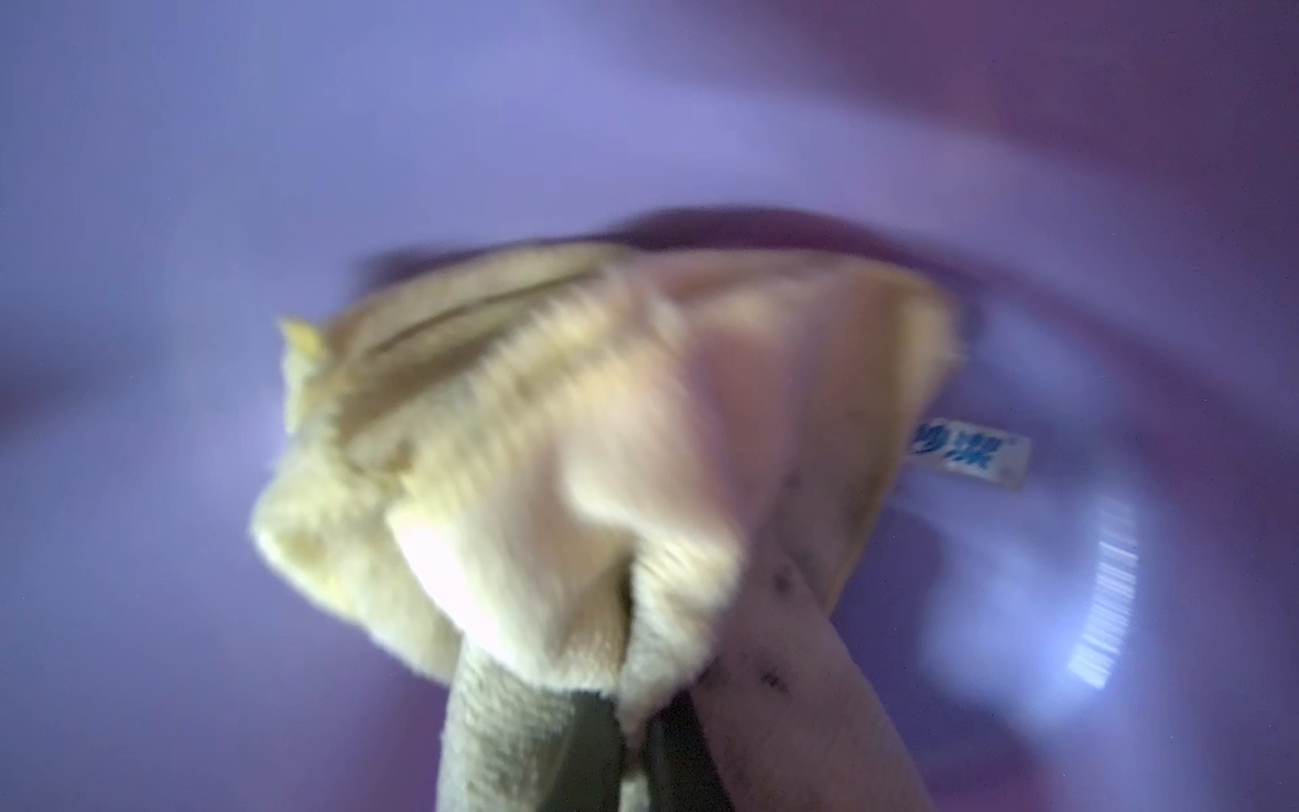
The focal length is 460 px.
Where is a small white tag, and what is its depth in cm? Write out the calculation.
Position in the image: (954, 446)
Edges: (963, 475), (975, 425)
Apparent span = sqrt((975 - 963)**2 + (475 - 425)**2) = 51 px
Real span ~ 1.5 cm
Depth = focal length * real span / apparent span = 460 * 1.5 / 51 = 13.5 cm
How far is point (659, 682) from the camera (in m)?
0.072
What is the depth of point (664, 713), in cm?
7.2
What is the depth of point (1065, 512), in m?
0.133
